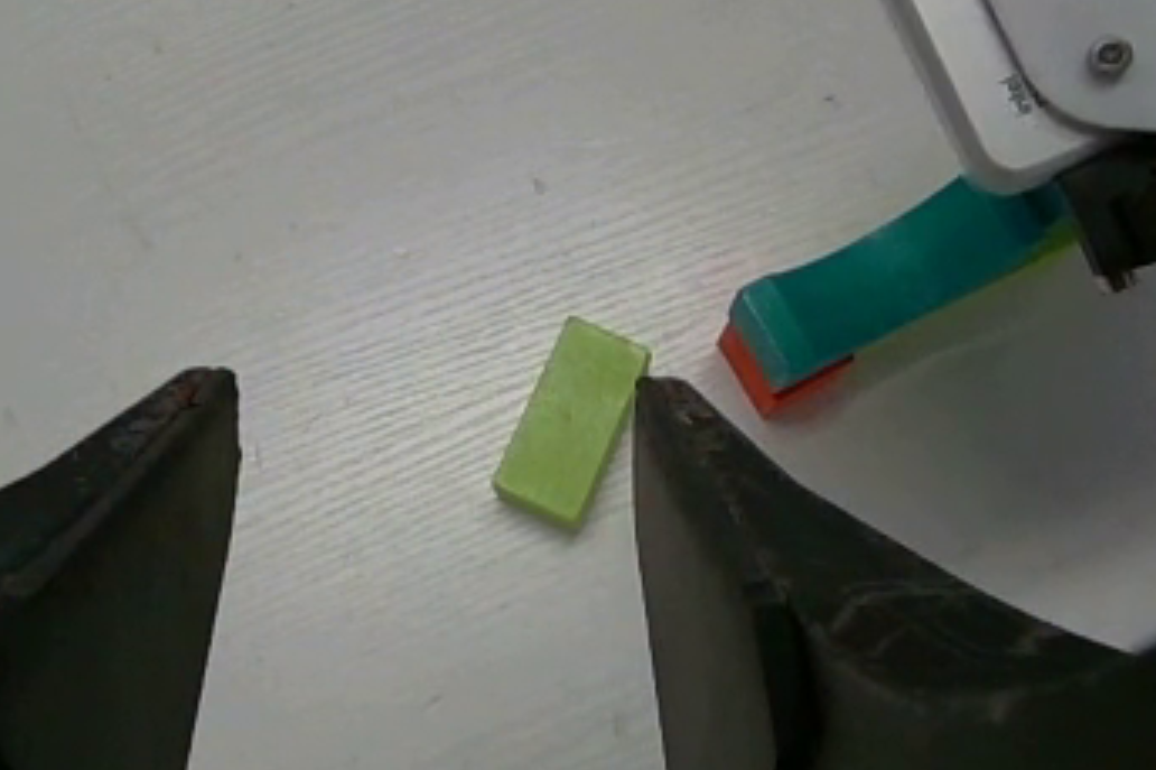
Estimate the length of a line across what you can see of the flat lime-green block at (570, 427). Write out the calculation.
True size ≈ 5.2 cm
Edges: (532, 512), (615, 332)
Apparent size = sqrt((615 - 532)^2 + (512 - 332)^2) = 198 px
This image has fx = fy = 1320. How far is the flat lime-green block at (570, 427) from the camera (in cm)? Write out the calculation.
Distance = focal length * true size / apparent size = 1320 * 5.2 / 198 = 34.7 cm
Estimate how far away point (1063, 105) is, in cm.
17.2
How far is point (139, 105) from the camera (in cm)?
40.6
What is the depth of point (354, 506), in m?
0.367
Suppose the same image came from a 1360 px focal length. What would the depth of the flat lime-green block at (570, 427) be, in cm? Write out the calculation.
Distance = focal length * true size / apparent size = 1360 * 5.2 / 198 = 35.7 cm
